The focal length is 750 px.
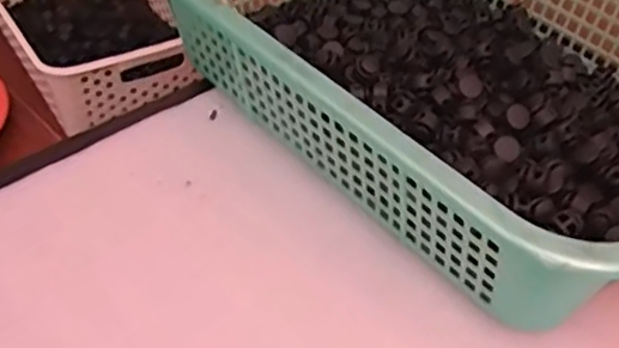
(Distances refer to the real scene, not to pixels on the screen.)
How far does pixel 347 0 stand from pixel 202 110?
162mm

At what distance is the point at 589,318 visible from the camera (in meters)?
0.395

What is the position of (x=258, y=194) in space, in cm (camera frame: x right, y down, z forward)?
(-3.1, 1.2, 46.5)

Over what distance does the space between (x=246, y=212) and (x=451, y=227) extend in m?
0.138

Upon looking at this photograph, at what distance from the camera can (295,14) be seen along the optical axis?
0.575 m

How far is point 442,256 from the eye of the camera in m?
0.396

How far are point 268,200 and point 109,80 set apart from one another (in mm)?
357

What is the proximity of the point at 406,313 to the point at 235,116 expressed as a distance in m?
0.190

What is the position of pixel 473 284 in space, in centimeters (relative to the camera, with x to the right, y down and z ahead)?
(8.7, 5.8, 38.8)

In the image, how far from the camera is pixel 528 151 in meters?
0.454

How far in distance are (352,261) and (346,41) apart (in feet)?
0.629

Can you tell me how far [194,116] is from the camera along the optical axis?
1.672ft

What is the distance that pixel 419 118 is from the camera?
465mm

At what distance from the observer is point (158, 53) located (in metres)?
0.752

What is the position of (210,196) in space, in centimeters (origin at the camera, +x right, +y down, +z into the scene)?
(-6.0, 1.4, 46.2)

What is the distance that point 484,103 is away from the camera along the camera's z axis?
50.2 cm

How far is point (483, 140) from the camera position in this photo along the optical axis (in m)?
0.456

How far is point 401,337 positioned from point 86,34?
60.9 centimetres
